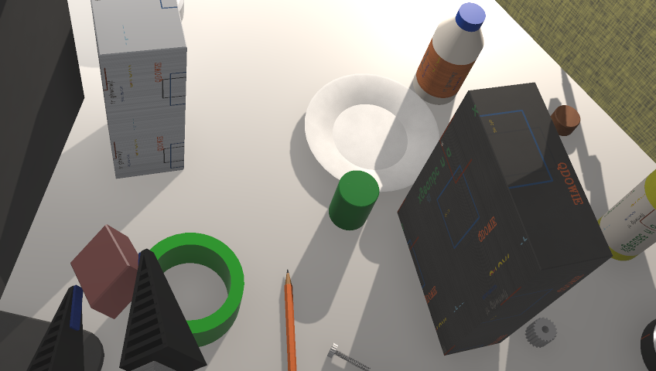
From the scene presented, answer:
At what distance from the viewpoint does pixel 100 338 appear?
731 millimetres

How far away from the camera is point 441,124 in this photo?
0.920 meters

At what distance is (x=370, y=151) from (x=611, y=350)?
1.111ft

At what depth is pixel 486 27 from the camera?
3.302ft

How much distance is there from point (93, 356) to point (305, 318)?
20.6 centimetres

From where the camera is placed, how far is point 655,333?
0.802 meters

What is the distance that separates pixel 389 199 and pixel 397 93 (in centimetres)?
13.7

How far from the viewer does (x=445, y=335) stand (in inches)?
30.33

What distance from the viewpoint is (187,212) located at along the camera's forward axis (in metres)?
0.808

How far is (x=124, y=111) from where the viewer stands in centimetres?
70.5

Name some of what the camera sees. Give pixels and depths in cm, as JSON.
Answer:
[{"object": "box", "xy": [142, 83], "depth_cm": 67.3}, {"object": "block", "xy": [107, 271], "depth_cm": 44.3}]

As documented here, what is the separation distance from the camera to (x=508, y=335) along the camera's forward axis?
30.60 inches

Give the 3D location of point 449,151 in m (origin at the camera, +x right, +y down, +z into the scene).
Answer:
(0.111, -0.031, 0.699)

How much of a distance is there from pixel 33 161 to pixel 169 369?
30.6 centimetres

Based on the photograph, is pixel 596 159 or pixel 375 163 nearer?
pixel 375 163

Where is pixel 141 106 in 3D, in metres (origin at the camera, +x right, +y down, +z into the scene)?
(-0.171, -0.073, 0.704)

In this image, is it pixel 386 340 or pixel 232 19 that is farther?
pixel 232 19

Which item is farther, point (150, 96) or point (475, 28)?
point (475, 28)
